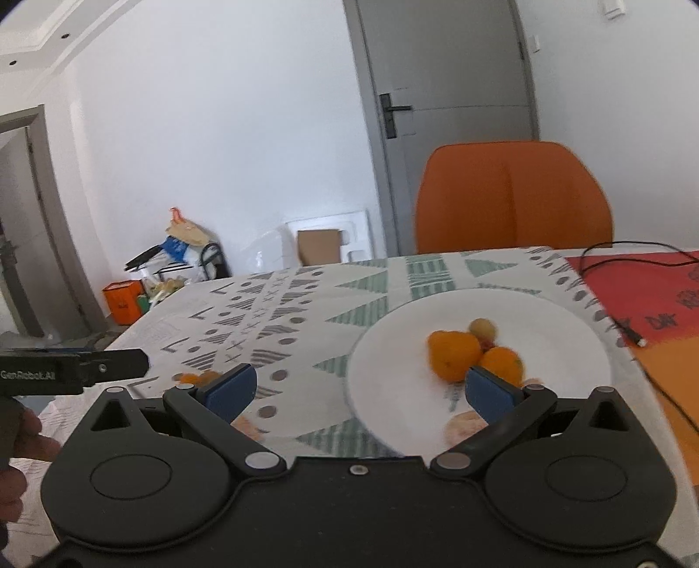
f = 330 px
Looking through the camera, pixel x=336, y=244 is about 1.719 meters away.
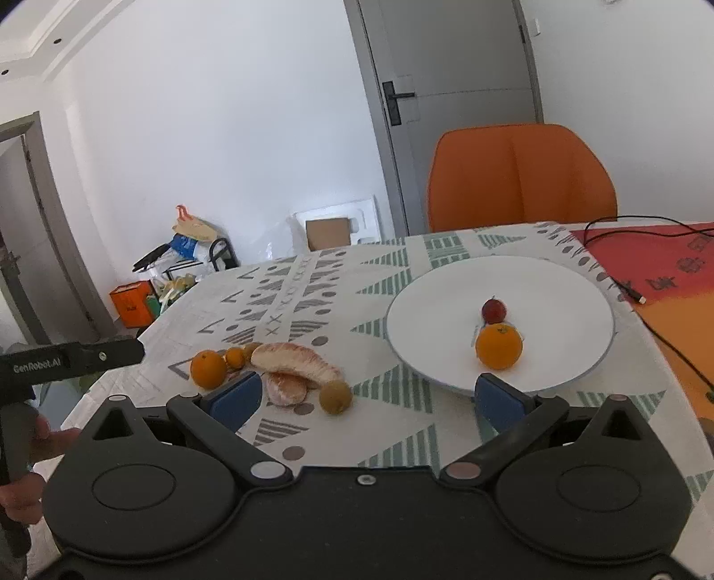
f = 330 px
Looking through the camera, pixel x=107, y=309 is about 2.100 meters away.
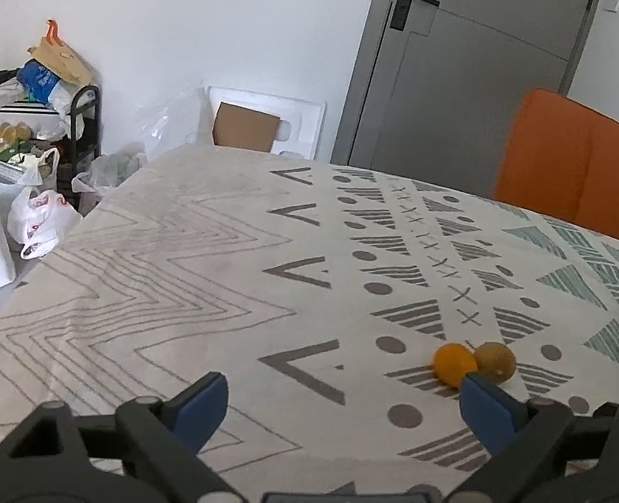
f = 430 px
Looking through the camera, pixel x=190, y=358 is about 0.201 meters away.
